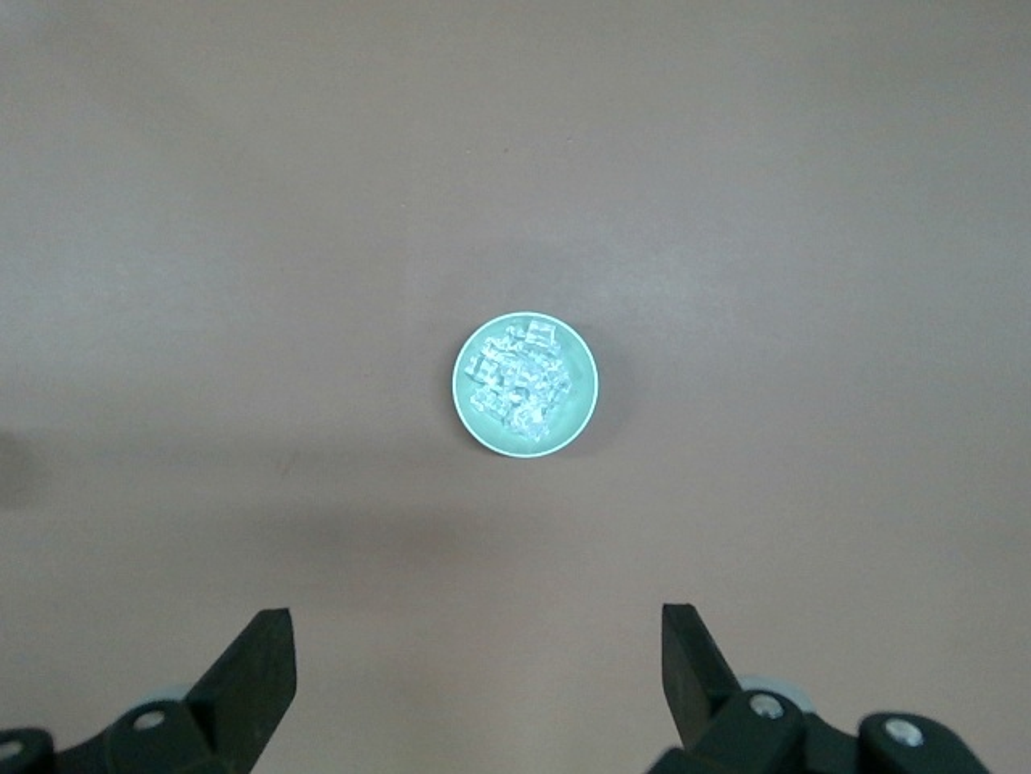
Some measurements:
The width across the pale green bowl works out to 13.7 cm.
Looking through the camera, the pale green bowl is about 59.9 cm away.
